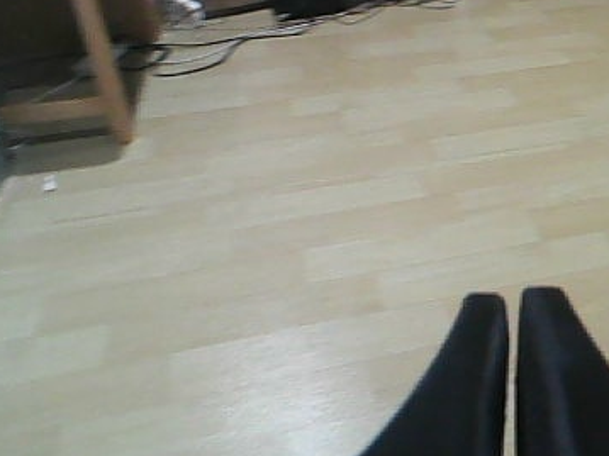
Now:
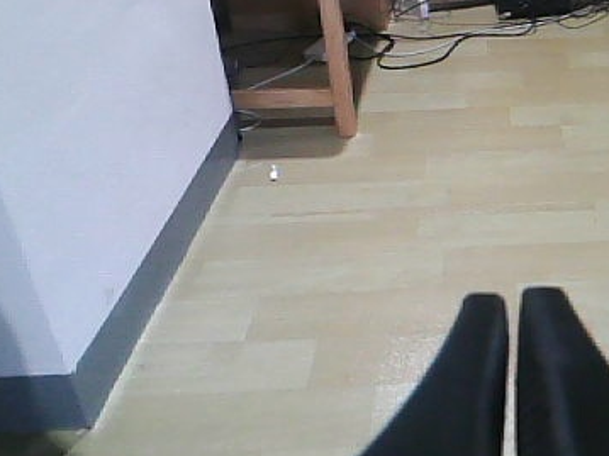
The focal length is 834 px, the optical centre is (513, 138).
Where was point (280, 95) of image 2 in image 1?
[49, 109]
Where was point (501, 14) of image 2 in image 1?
[277, 16]
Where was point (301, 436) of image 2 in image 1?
[98, 410]
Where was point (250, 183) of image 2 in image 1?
[24, 197]
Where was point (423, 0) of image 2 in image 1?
[195, 9]
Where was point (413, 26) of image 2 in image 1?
[187, 34]
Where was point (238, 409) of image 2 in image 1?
[31, 398]
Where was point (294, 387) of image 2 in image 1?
[88, 370]
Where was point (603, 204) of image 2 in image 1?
[382, 173]
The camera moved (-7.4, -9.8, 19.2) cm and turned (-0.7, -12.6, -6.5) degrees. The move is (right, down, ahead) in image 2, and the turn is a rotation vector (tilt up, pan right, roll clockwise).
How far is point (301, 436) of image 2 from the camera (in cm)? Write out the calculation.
Same point in image 1: (98, 410)
Lens distortion: small
With the camera's turn undone = (98, 410) rotated by (0.7, 12.6, 6.5) degrees = (284, 343)
Disparity in y = 343 - 436 = -93 px
Pixels from centre = 343 - 138 = 205 px
Depth = (focal length * move down - pixels from centre * move ahead) / disparity = (834 * (-9.8) - 205 * 19.2) / (-93) = (-8173.2 - 3936) / (-93) = -12109.2 / (-93) = 130.2 cm
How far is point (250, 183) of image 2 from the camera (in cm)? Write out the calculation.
Same point in image 1: (24, 197)
Lens distortion: small
With the camera's turn undone = (24, 197) rotated by (0.7, 12.6, 6.5) degrees = (243, 141)
Disparity in y = 141 - 183 = -42 px
Pixels from centre = 141 - 138 = 3 px
Depth = (focal length * move down - pixels from centre * move ahead) / disparity = (834 * (-9.8) - 3 * 19.2) / (-42) = (-8173.2 - 57.6) / (-42) = -8230.8 / (-42) = 196.0 cm
